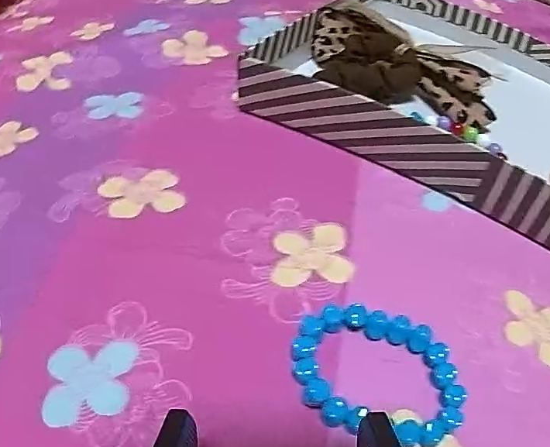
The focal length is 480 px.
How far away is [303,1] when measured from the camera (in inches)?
17.25

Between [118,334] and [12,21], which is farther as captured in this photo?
[12,21]

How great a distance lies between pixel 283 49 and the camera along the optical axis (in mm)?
298

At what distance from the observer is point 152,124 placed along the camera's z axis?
274 mm

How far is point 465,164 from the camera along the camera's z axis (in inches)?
8.79

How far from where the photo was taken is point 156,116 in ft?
0.916

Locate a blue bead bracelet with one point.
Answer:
[378, 376]

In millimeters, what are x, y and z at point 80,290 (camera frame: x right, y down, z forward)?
(-82, 26, 189)

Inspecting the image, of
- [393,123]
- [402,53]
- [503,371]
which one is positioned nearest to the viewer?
[503,371]

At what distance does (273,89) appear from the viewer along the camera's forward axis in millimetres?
261

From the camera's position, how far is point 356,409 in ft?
0.511

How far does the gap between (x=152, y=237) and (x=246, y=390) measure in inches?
3.36

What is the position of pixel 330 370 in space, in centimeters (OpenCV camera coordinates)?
(2.1, 5.4, 17.0)

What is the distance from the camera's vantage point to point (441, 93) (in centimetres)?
29.1

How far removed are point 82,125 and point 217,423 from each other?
0.203 m

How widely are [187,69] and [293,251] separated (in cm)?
18.0

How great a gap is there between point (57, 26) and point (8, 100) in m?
0.141

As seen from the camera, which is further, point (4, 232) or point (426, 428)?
point (4, 232)
